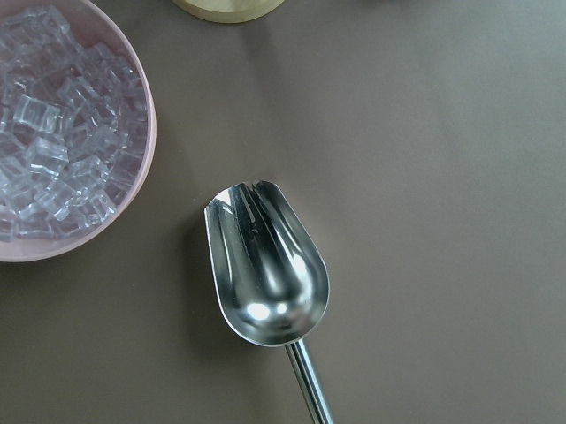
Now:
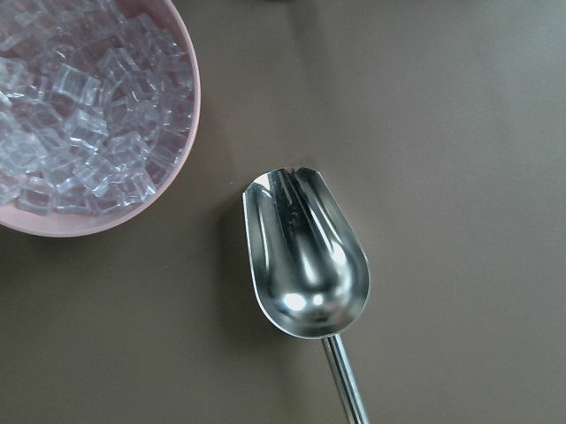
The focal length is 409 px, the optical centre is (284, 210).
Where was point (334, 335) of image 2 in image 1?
[297, 340]
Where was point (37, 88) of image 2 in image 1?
[1, 119]
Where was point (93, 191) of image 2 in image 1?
[54, 215]
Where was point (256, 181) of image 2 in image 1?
[217, 197]
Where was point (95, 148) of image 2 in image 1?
[57, 174]
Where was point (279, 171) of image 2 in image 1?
[239, 186]
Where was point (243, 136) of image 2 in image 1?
[203, 154]
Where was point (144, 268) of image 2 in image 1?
[113, 287]
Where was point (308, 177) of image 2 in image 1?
[267, 190]
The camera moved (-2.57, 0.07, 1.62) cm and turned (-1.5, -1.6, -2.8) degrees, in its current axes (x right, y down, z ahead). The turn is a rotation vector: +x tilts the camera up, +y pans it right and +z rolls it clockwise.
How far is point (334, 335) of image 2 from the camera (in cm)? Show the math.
Same point in image 1: (297, 340)
Lens distortion: small
With the camera's turn undone = (297, 340) rotated by (1.5, 1.6, 2.8) degrees = (302, 329)
Shift in x = 302 − 334 = -32 px
Pixels from centre = 302 − 284 = 18 px
Depth = (focal length × move right − pixels from centre × move ahead) ÷ shift = (409 × (-2.57) − 18 × 1.62) ÷ (-32) = (-1051.13 − 29.16) ÷ (-32) = -1080.29 ÷ (-32) = 33.8 cm
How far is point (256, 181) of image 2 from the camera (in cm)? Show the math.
Same point in image 1: (217, 197)
Lens distortion: small
With the camera's turn undone = (217, 197) rotated by (1.5, 1.6, 2.8) degrees = (230, 183)
Shift in x = 230 − 256 = -26 px
Pixels from centre = 230 − 284 = -54 px
Depth = (focal length × move right − pixels from centre × move ahead) ÷ shift = (409 × (-2.57) − (-54) × 1.62) ÷ (-26) = (-1051.13 − (-87.48)) ÷ (-26) = -963.65 ÷ (-26) = 37.1 cm
